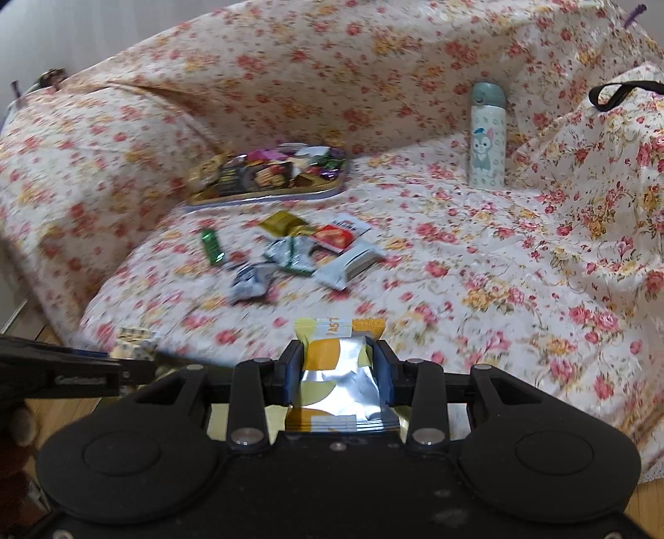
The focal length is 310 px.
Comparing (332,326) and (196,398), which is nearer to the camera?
(196,398)

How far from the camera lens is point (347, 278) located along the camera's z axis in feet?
1.138

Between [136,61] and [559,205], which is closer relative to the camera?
[559,205]

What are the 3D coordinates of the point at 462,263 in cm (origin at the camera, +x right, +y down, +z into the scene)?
(14.4, -1.0, 34.4)

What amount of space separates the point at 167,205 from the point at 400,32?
0.559m

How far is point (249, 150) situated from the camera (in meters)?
0.658

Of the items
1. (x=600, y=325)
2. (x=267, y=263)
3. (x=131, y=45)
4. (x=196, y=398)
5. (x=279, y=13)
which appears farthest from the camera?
(x=131, y=45)

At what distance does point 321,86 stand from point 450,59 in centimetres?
24.4

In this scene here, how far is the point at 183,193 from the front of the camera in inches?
23.43

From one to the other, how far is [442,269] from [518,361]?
0.143 metres

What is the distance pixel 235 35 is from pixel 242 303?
0.511 m

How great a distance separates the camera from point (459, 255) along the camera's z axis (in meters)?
0.356

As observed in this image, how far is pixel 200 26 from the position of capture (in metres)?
0.439

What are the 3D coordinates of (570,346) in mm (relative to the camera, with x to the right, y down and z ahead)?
(223, 73, 233)

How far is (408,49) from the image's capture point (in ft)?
1.358

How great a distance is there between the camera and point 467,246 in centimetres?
35.9

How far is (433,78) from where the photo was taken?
0.454 m
